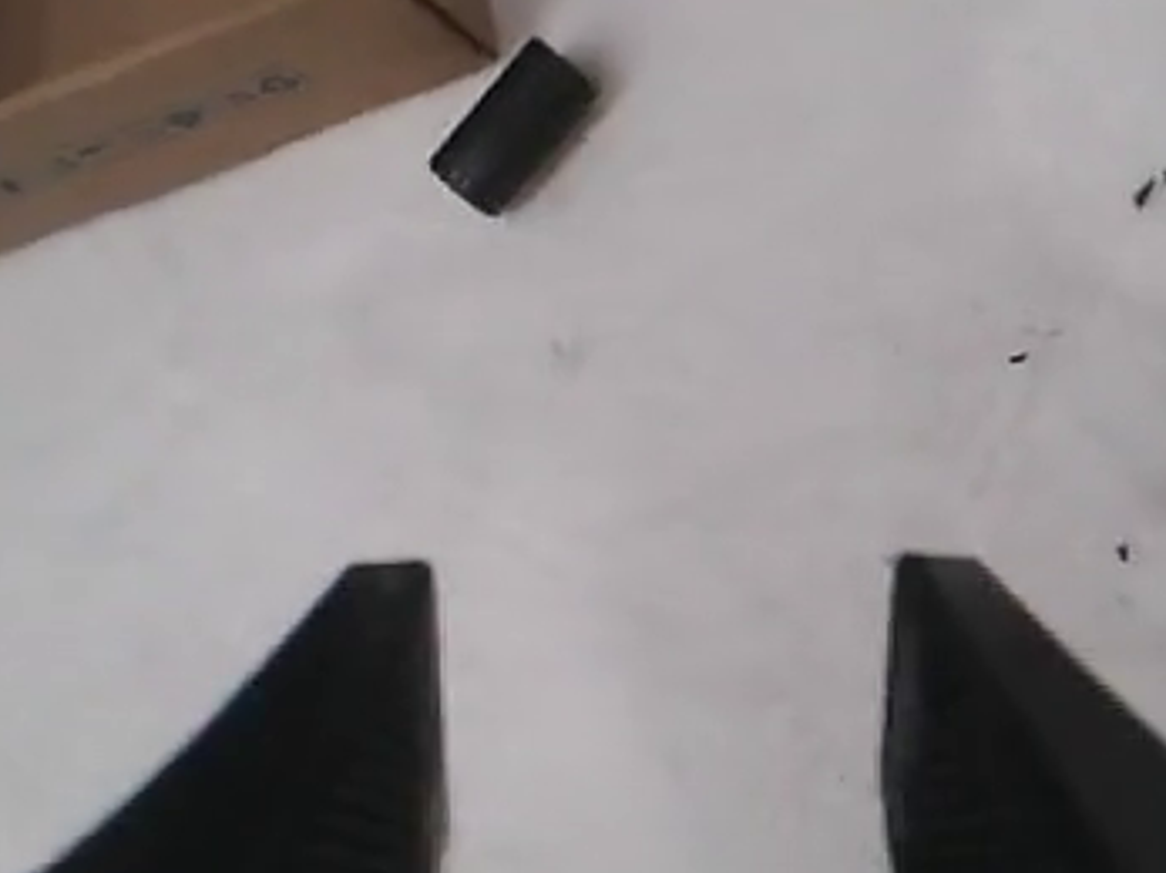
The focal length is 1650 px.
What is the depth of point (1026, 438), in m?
0.277
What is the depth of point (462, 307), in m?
0.322
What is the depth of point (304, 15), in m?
0.299
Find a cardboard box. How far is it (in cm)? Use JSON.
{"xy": [75, 149], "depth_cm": 32.8}
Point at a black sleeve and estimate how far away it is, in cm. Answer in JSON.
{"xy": [512, 129], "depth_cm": 31.2}
